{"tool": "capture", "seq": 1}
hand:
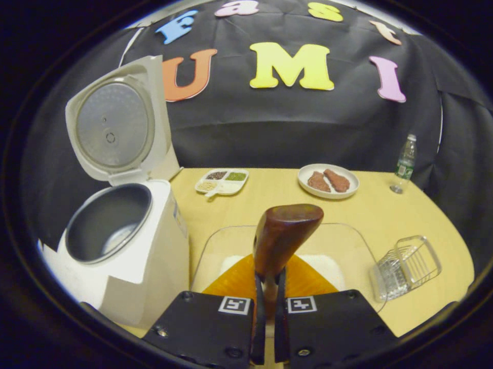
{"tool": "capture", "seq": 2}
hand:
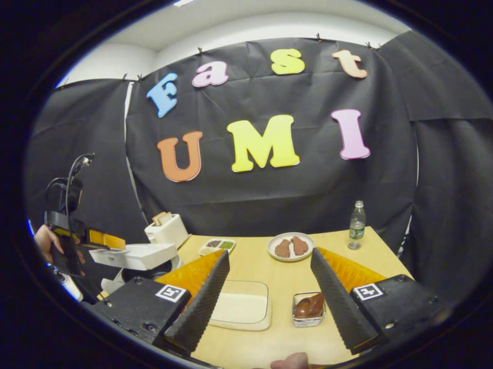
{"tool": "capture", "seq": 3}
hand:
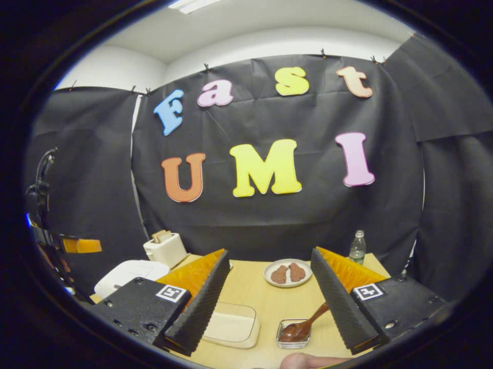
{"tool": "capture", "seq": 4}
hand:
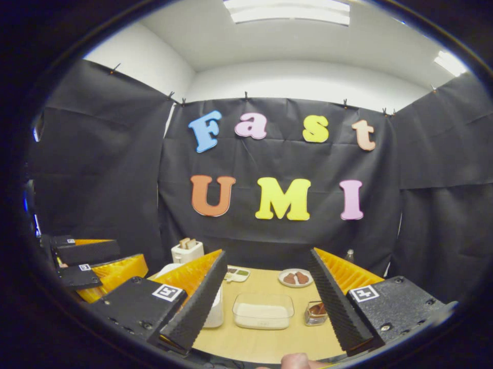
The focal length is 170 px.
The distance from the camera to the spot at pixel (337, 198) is 38.8 inches.
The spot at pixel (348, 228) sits 36.4 inches from the camera.
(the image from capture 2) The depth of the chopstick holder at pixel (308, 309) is 9.5 inches.
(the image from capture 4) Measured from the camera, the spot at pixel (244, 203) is 43.0 inches away.
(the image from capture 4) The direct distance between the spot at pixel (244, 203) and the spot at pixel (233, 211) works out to 3.7 inches.
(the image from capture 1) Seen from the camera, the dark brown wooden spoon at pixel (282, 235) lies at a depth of 2.9 inches.
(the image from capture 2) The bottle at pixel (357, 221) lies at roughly 18.7 inches from the camera.
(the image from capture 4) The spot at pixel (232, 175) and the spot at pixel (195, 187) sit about 11.0 inches from each other.
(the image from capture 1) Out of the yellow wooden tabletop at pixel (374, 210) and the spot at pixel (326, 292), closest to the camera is the spot at pixel (326, 292).
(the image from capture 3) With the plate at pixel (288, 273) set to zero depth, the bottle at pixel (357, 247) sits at -5.8 inches.
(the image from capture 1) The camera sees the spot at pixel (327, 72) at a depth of 19.0 inches.
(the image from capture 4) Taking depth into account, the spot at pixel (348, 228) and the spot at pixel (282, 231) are 18.0 inches apart.
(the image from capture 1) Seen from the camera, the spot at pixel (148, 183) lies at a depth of 10.6 inches.
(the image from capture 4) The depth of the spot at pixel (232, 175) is 45.0 inches.
